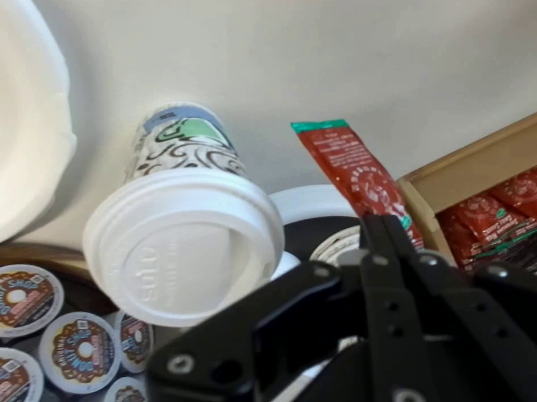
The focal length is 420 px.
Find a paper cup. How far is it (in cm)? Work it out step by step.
Pixel: (184, 236)
Edges: (91, 274), (244, 174)
Span in pixels = √((244 - 91)² + (274 - 174)²) = 183 px
Physical span ≈ 8.1 cm
Distance = focal length · physical span / span in pixels = 420 · 8.1 / 183 = 18.6 cm
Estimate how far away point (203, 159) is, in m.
0.197
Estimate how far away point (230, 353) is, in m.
0.089
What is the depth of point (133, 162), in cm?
20.9
